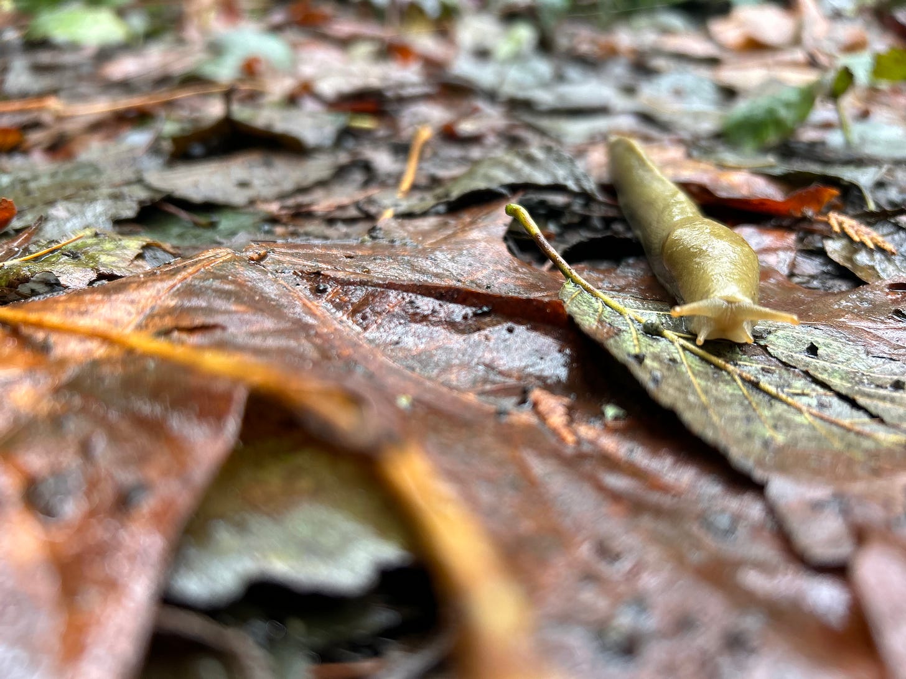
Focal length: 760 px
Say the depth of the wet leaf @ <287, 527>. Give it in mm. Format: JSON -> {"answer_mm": 105}
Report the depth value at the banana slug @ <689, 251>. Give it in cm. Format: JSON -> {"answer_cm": 16.6}
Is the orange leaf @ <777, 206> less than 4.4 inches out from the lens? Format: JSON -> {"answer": false}
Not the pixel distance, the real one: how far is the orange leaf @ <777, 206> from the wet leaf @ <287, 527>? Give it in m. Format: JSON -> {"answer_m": 0.155}
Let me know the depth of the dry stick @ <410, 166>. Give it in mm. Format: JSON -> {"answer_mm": 241}
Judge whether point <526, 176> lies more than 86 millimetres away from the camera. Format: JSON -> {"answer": true}
